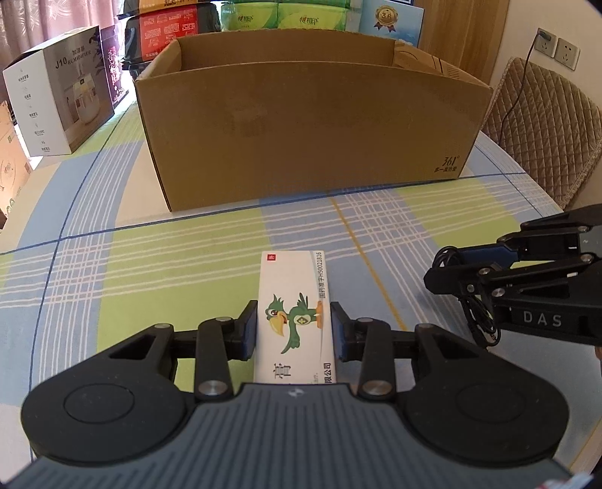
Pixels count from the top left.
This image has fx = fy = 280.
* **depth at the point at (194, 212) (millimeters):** 248
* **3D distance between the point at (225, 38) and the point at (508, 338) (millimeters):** 455
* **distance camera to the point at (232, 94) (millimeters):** 174
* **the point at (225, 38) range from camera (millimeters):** 294
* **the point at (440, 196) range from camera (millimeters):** 285
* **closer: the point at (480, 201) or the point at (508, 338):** point at (508, 338)
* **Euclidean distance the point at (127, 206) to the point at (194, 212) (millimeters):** 78
